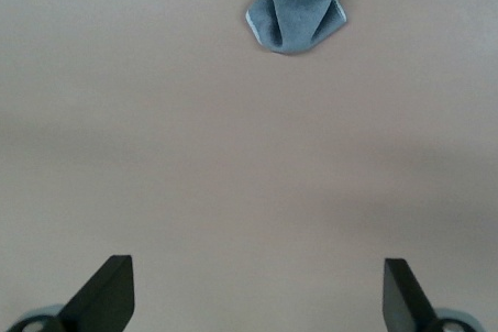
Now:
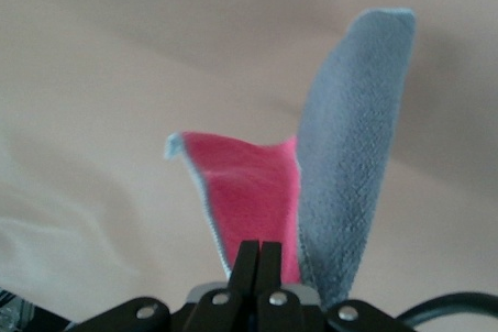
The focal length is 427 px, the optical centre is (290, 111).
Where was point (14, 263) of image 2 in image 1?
out of view
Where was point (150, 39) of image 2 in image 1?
[13, 117]
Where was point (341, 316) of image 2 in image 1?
on the gripper
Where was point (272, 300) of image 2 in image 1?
on the gripper
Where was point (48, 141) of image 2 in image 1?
out of view
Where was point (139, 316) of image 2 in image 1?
on the gripper
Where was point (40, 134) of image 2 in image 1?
out of view
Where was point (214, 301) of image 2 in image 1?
on the gripper
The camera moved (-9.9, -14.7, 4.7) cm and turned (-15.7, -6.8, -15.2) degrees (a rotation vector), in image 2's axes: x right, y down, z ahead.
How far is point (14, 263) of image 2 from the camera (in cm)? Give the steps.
Same point in image 1: out of view, so can't triangulate
Depth by eye ~ 79.5 cm
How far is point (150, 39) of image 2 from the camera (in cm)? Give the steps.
Same point in image 1: (13, 117)
Lens distortion: small
Corrected for the turn = (13, 117) rotated by (15.7, 6.8, 15.2) degrees = (90, -65)
Shift in y = -65 - 39 = -104 px
Pixels from centre = -65 - 111 = -176 px
Depth = (focal length * move down - pixels from centre * move ahead) / shift = (427 * (-14.7) - (-176) * 4.7) / (-104) = (-6276.9 - (-827.2)) / (-104) = -5449.7 / (-104) = 52.4 cm
